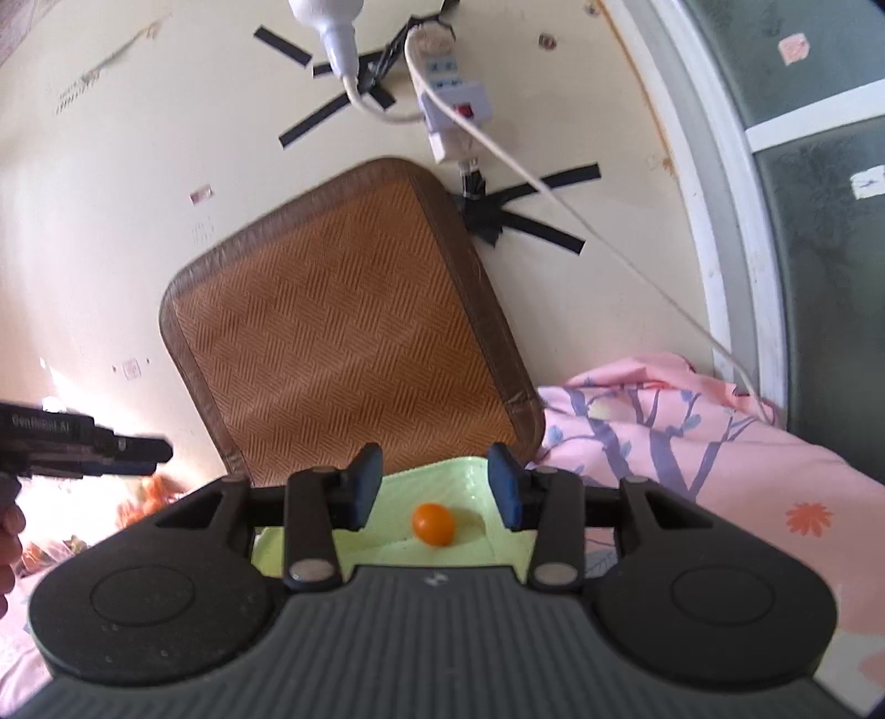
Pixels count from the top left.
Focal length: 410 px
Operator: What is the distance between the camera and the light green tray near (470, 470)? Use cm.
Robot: Roughly 29 centimeters.
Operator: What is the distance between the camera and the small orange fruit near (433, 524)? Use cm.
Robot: Roughly 28 centimeters.
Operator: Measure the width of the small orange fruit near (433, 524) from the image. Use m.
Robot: Something like 0.03 meters.
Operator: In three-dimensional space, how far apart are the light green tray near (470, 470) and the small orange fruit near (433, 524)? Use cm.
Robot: I'd say 5 centimeters.
